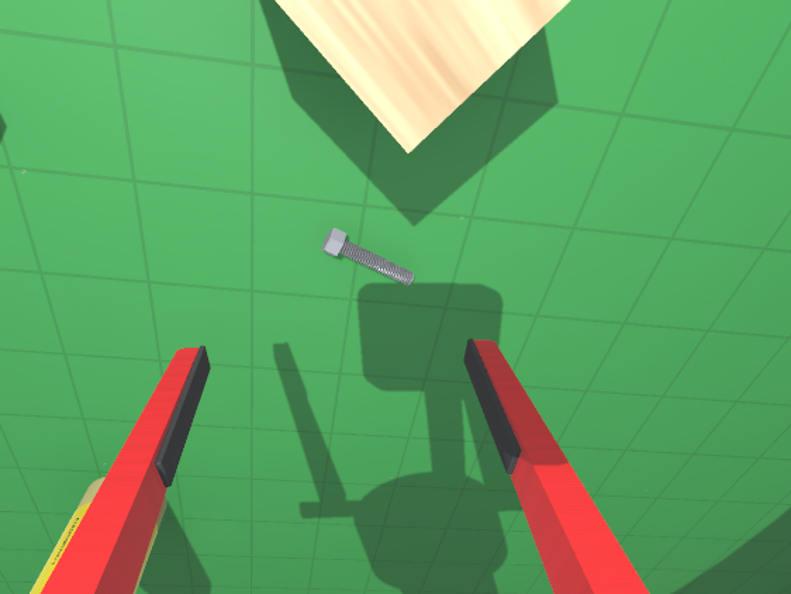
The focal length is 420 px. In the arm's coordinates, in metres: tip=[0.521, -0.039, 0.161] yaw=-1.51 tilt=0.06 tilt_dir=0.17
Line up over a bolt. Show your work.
Bolt: pixel (365, 256)
Spot straight below the gripper: (336, 251)
Error right in the picture ≈ 0.011 m
Error up in the picture ≈ 0.001 m
Picture right, in the arm's axes = (cos(yaw), sin(yaw)) = (cos(-1.51), sin(-1.51)) = (0.061, -0.998)
Picture up, in the arm's axes = (-sin(yaw), cos(yaw)) = (0.998, 0.061)
Move = error right × picture right + error up × picture up = 0.011 × (0.061, -0.998) + 0.001 × (0.998, 0.061) = (0.002, -0.011) m
New position = tip + move = (0.521, -0.039) + (0.002, -0.011) = (0.523, -0.050) m
Length of the move = √(0.002² + (-0.011)²) = 0.011 m
Lined up to begin with (within 0.02 m)? 0.011 < 0.02, so yes
